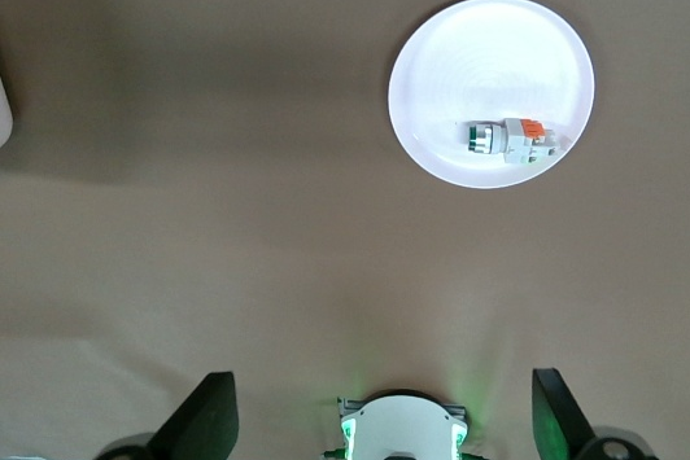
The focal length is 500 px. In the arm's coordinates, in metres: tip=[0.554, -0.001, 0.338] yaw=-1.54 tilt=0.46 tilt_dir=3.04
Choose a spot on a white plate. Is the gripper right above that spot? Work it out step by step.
White plate: pixel (497, 57)
Where the gripper would land: (425, 58)
Error right in the image ≈ 0.064 m
Error up in the image ≈ 0.000 m
Image right, in the arm's axes = (cos(yaw), sin(yaw)) = (cos(-1.54), sin(-1.54)) = (0.031, -1.000)
Image up, in the arm's axes = (-sin(yaw), cos(yaw)) = (1.000, 0.031)
Move = error right × image right + error up × image up = 0.064 × (0.031, -1.000) + 0.000 × (1.000, 0.031) = (0.002, -0.064) m
New position = tip + move = (0.554, -0.001) + (0.002, -0.064) = (0.556, -0.065) m
Distance to move = √(0.002² + (-0.064)²) = 0.064 m
Lined up (within 0.02 m)? 0.064 ≥ 0.02, so no
